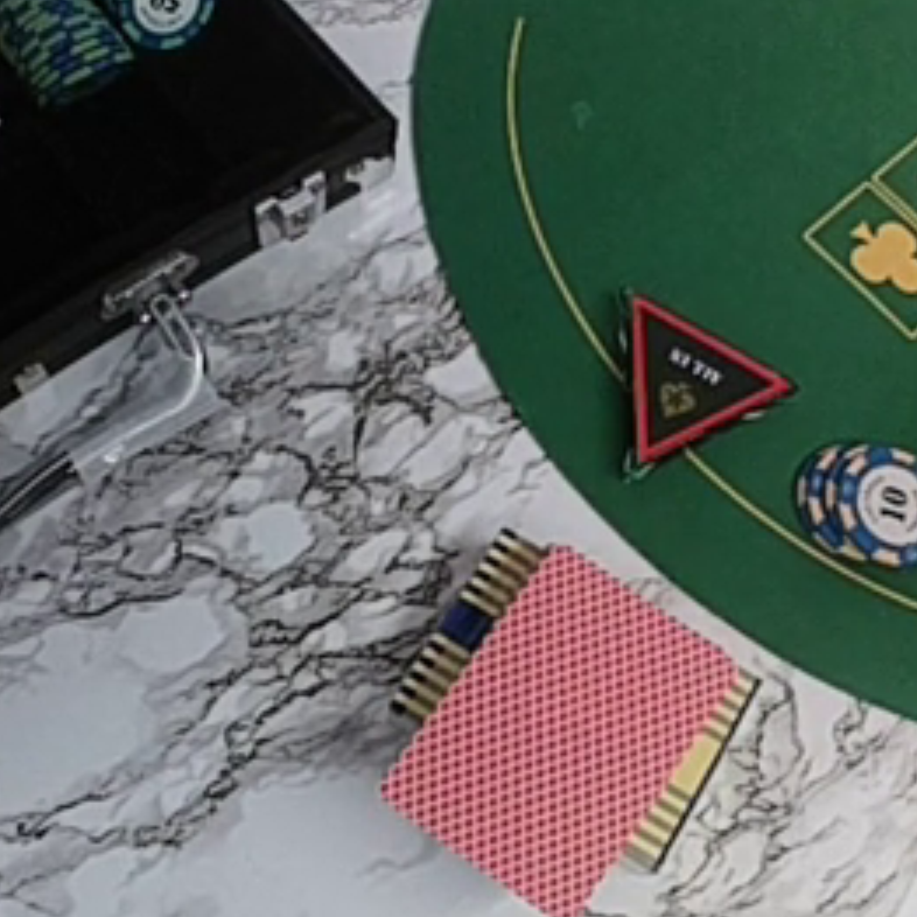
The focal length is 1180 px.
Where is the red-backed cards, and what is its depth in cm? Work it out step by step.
Pixel: (565, 722)
Edges: (474, 863), (656, 605)
Span in pixels = √((656 − 474)² + (863 − 605)²) = 316 px
Actual span ≈ 8.7 cm
Distance = focal length × actual span ÷ span in pixels = 1180 × 8.7 ÷ 316 = 32.5 cm
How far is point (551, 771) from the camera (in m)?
0.31
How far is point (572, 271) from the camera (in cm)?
40.2
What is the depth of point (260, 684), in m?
0.35
